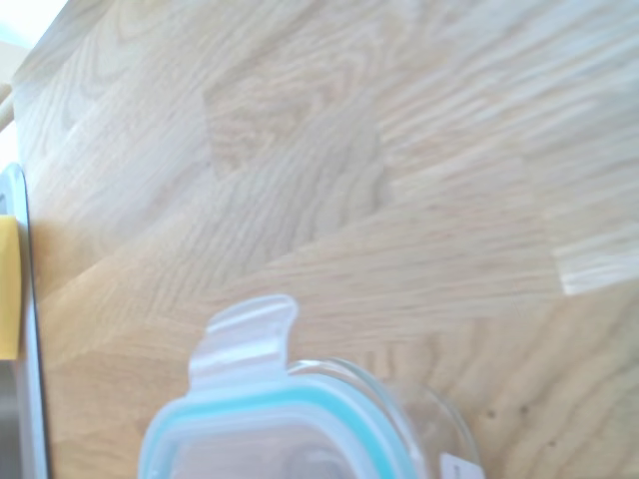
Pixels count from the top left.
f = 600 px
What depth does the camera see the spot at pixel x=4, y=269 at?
43.0 cm
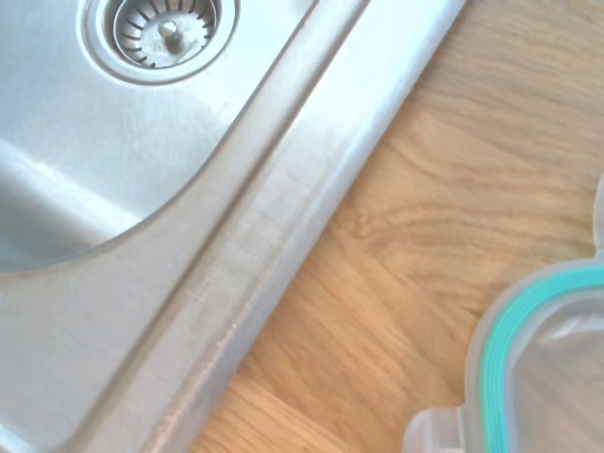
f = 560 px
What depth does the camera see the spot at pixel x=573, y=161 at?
17.6 cm
